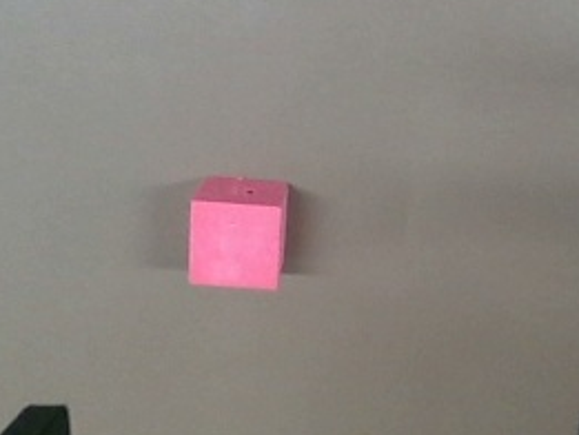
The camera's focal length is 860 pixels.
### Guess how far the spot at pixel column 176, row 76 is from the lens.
60.9 cm.

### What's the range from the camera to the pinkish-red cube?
58.1 cm.

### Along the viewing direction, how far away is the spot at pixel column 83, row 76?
61.4 cm.

